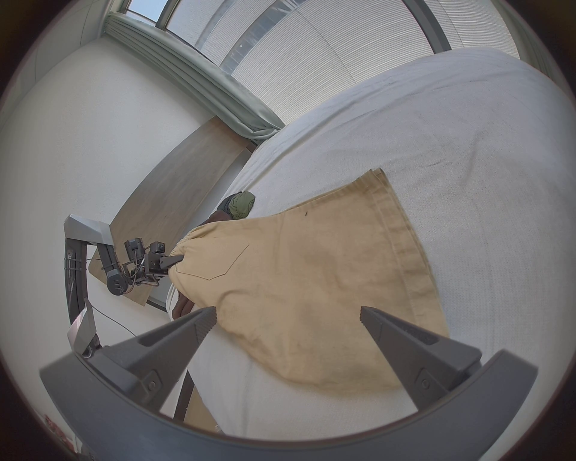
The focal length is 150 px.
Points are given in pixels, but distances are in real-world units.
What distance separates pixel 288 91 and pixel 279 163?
86.3 cm

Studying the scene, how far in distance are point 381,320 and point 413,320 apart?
74 millimetres

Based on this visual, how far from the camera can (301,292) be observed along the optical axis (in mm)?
187

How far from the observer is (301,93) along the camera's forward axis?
0.91 m

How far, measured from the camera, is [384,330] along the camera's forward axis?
63 mm

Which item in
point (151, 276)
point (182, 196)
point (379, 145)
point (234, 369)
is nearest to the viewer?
point (234, 369)

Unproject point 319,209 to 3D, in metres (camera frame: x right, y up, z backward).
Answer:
(0.054, 0.037, -0.261)

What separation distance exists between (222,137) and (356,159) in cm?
123.4

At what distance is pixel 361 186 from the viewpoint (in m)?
0.21

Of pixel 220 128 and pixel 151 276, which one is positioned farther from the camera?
pixel 220 128

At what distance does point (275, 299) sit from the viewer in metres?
0.19

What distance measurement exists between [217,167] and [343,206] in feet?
3.63

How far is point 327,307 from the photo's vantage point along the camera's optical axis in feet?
0.52

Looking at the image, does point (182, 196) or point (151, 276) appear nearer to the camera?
point (151, 276)

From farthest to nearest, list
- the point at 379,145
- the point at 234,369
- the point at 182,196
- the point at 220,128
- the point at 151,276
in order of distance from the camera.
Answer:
the point at 220,128
the point at 182,196
the point at 151,276
the point at 379,145
the point at 234,369

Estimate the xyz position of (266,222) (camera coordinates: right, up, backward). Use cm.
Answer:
(-4.3, 1.8, -31.8)

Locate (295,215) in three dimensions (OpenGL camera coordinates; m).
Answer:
(0.015, 0.030, -0.292)

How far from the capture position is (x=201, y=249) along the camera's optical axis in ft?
1.03

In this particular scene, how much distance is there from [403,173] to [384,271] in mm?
144

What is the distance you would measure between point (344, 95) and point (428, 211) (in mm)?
877

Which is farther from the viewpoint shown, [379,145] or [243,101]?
[243,101]

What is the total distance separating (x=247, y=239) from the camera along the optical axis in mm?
311

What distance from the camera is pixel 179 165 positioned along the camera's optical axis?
85.9cm
